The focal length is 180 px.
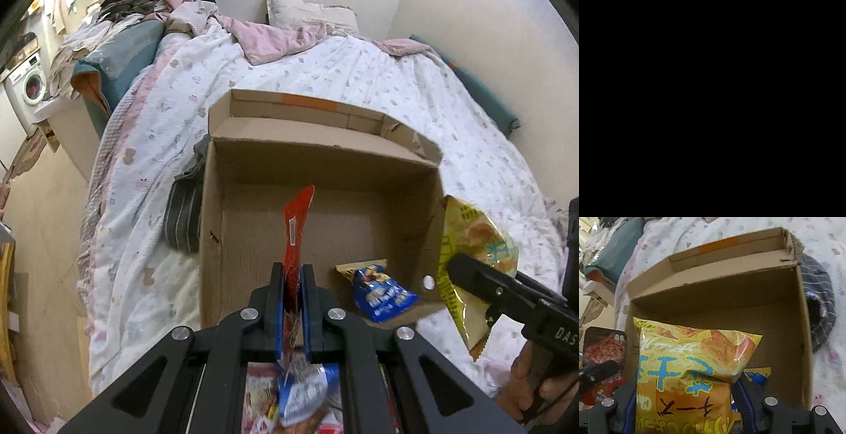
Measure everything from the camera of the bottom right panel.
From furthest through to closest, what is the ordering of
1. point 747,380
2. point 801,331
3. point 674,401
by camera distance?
point 801,331
point 747,380
point 674,401

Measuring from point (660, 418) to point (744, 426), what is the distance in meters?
0.042

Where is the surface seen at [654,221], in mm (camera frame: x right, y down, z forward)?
(-253, -483, 675)

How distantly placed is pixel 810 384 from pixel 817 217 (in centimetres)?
47.3

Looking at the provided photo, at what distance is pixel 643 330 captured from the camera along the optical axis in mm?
99

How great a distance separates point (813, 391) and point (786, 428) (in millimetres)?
207

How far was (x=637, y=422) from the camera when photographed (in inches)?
2.90

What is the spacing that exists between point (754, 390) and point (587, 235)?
10.757ft

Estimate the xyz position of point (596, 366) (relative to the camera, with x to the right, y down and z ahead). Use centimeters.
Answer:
(-12.7, 4.7, 16.1)

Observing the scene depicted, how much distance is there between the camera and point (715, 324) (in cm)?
32.4

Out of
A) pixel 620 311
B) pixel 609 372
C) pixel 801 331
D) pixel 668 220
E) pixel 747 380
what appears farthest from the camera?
pixel 668 220

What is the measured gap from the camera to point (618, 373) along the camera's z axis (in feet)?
0.611

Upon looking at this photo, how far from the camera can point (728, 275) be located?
220 millimetres

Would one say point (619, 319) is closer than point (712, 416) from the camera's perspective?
No

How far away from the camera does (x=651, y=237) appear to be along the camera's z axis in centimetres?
54.8

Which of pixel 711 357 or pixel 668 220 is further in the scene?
pixel 668 220

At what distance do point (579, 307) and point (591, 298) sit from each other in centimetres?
30.2

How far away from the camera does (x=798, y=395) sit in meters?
0.219

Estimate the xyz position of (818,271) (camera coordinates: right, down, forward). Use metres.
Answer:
(0.193, -0.095, 0.267)

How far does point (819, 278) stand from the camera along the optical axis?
0.259 metres

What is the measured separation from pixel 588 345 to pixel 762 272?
8.83 inches

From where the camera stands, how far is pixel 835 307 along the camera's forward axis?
0.254m

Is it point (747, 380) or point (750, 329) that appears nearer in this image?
point (747, 380)
